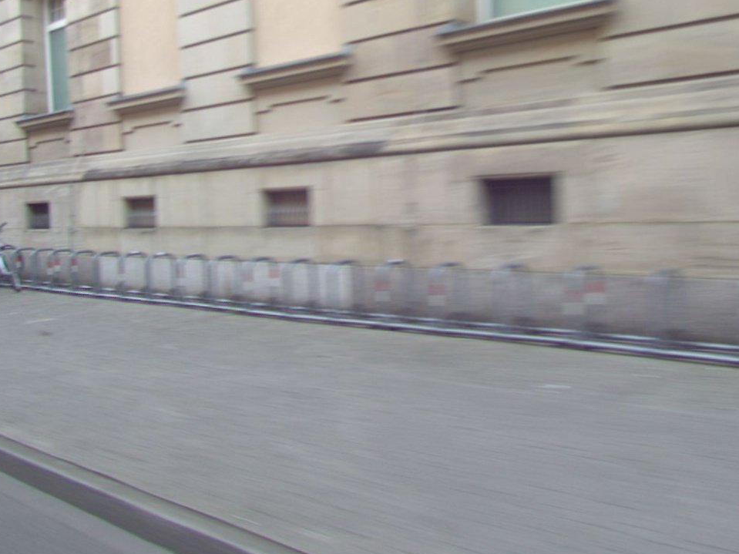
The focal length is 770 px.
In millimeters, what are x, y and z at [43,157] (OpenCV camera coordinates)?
(-6204, -2215, 14521)

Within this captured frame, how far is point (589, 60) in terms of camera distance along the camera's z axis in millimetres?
7287

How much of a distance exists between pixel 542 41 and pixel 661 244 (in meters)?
2.33

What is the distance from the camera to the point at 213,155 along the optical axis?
10839 mm

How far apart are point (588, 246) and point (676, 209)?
86 cm

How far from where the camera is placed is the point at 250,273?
1023 centimetres

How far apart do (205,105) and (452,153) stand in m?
4.64

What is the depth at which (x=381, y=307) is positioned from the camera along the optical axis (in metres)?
8.79

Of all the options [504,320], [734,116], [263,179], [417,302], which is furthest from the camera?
[263,179]

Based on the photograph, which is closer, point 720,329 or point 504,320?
point 720,329

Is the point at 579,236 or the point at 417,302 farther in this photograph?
the point at 417,302

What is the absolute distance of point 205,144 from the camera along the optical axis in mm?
11111

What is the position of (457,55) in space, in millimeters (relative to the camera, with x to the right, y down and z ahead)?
(962, -2350, 8221)

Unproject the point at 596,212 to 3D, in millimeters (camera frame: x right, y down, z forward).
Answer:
(2094, -577, 7032)

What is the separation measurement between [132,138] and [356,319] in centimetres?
603

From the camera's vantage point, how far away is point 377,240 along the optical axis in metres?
8.74

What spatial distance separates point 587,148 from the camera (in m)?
7.02

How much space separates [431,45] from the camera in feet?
27.5

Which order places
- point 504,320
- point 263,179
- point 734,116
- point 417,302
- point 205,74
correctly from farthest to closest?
point 205,74 > point 263,179 > point 417,302 > point 504,320 > point 734,116

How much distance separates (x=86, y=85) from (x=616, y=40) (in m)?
9.50

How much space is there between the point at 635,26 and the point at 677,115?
3.28 feet

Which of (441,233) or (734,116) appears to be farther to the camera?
(441,233)

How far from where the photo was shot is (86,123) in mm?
13160
